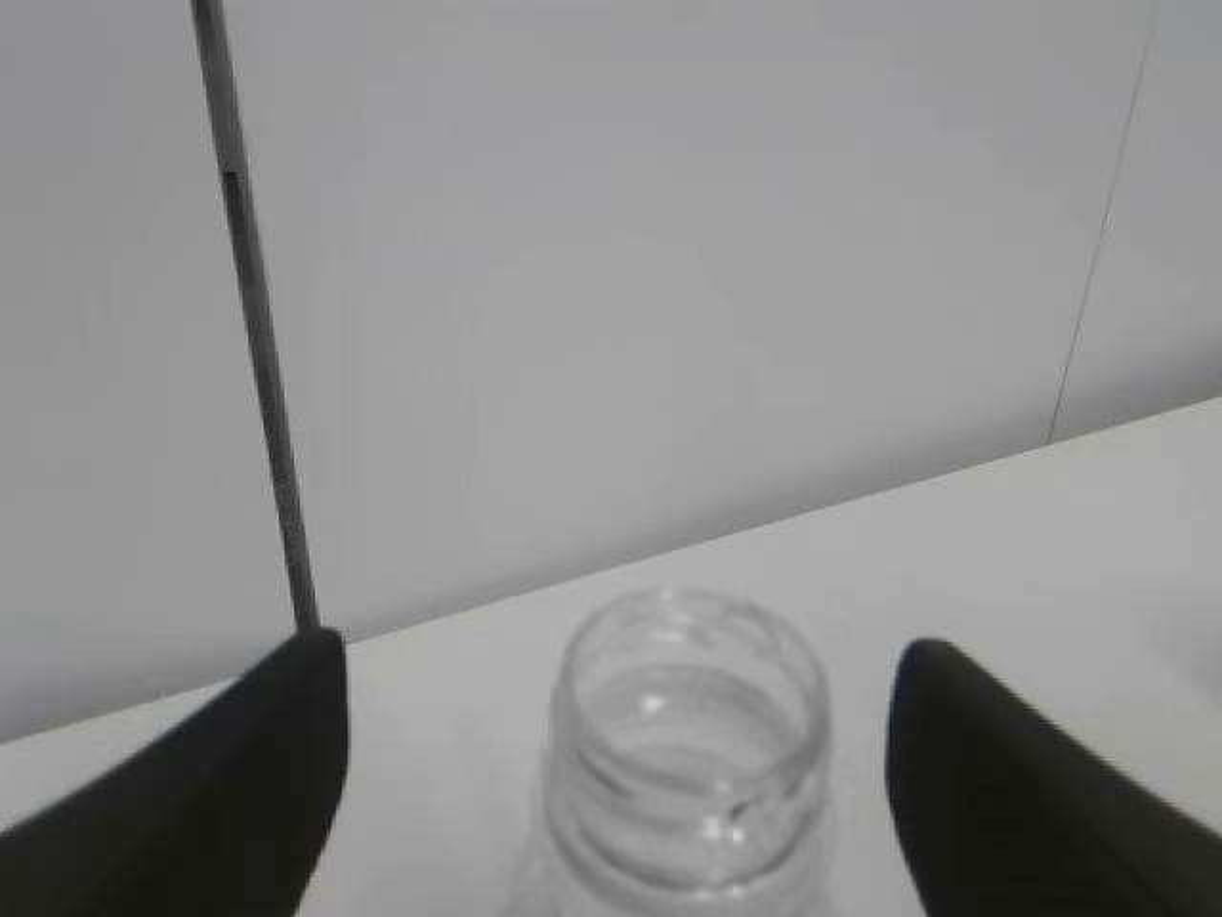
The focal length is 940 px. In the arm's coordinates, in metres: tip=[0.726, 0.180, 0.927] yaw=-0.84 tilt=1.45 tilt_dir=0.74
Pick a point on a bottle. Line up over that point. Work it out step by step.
Bottle: at (680, 797)
Going straight down, the gripper lands: below the image
Offset right in the image ≈ 0.016 m
Offset up in the image ≈ 0.116 m
Image right, in the arm's axes = (cos(yaw), sin(yaw)) = (cos(-0.84), sin(-0.84)) = (0.667, -0.745)
Image up, in the arm's axes = (-sin(yaw), cos(yaw)) = (0.745, 0.667)
Move = offset right * image right + offset up * image up = 0.016 * (0.667, -0.745) + 0.116 * (0.745, 0.667) = (0.097, 0.065) m
Target = tip + move = (0.726, 0.180) + (0.097, 0.065) = (0.823, 0.245) m
Distance to move = sqrt(0.097^2 + 0.065^2) = 0.117 m
Lined up before the move (within 0.02 m)? 0.117 >= 0.02, so no
